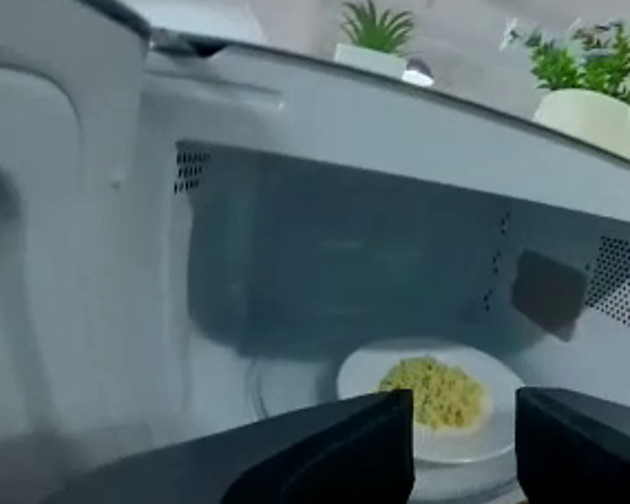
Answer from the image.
> How much distance separates the camera from the point at 219,82? (Unit: centimeters) Number only.
10.5
> Is it the case that the point at 613,330 is closer to the camera than the point at 292,140?
no
> Compute the depth of the point at 483,133 in camera coordinates. (Unit: centimeters) Number only.
11.0
